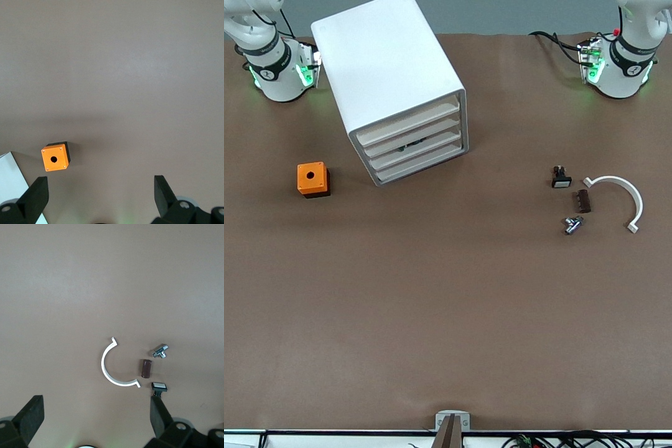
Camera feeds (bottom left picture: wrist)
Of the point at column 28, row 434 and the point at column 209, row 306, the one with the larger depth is the point at column 209, row 306.
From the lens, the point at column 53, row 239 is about 23.4 inches away.
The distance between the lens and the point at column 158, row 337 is 24.9 inches.
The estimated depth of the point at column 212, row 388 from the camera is 25.7 inches.
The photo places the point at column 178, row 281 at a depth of 23.7 inches.
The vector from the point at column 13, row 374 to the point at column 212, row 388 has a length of 28.9 inches.
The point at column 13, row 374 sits 26.3 inches from the camera.
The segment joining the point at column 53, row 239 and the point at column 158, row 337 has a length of 19.0 inches.
